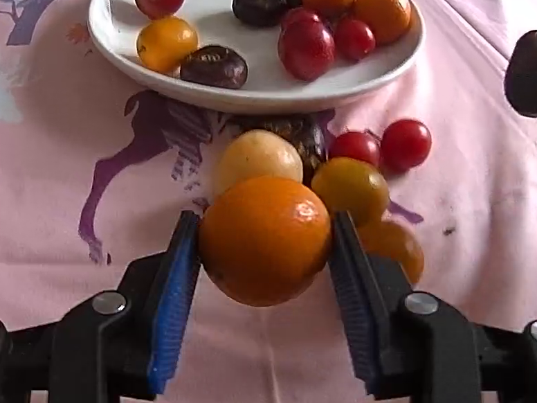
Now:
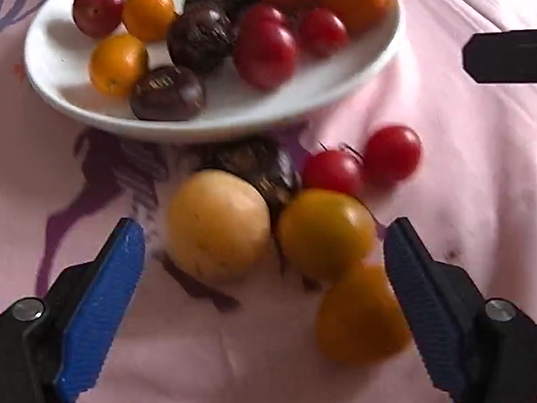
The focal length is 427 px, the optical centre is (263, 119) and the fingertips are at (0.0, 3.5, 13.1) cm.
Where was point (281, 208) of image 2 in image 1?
[312, 171]
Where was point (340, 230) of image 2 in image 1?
[365, 189]
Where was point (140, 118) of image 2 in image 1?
[195, 84]
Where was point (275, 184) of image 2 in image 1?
[308, 151]
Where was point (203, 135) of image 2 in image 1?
[247, 106]
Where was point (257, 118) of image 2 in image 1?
[295, 97]
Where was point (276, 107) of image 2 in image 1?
[311, 92]
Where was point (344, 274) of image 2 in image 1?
[367, 224]
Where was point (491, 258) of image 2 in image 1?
[482, 240]
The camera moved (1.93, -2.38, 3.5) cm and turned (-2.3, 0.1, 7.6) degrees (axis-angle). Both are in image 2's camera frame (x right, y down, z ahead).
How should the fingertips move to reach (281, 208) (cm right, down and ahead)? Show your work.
Same point in image 1: (312, 171)
Lens distortion: small
Corrected for the turn = (312, 171) rotated by (2.3, -0.1, -7.6) degrees = (316, 147)
Parallax in y = 147 - 208 = -61 px
Pixels from centre = 147 - 119 = 28 px
Depth = (focal length * move down - pixels from centre * move ahead) / parallax = (427 * (-2.38) - 28 * 3.5) / (-61) = (-1016.26 - 98) / (-61) = -1114.26 / (-61) = 18.3 cm
Right of the camera = (x - centre x) * depth / focal length = (281 - 263) * 18.3 / 427 = 0.8 cm
Down from the camera = (y - centre y) * depth / focal length = (208 - 119) * 18.3 / 427 = 3.8 cm
Offset = (right, down, depth) - fingertips = (0.8, 3.8, 18.3) - (0.0, 3.5, 13.1) = (0.8, 0.3, 5.2) cm
Would the fingertips close on that exact spot? no
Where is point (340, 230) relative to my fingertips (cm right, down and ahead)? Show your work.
Same point in image 1: (365, 189)
Lens distortion: small
Corrected for the turn = (365, 189) rotated by (2.3, -0.1, -7.6) degrees = (371, 158)
Parallax in y = 158 - 230 = -72 px
Pixels from centre = 158 - 119 = 39 px
Depth = (focal length * move down - pixels from centre * move ahead) / parallax = (427 * (-2.38) - 39 * 3.5) / (-72) = (-1016.26 - 136.5) / (-72) = -1152.76 / (-72) = 16.0 cm
Right of the camera ~ 3.0 cm
Down from the camera ~ 4.4 cm
Offset = (right, down, depth) - fingertips = (3.0, 4.4, 16.0) - (0.0, 3.5, 13.1) = (3.0, 0.9, 2.9) cm
Would the fingertips close on that exact spot? no
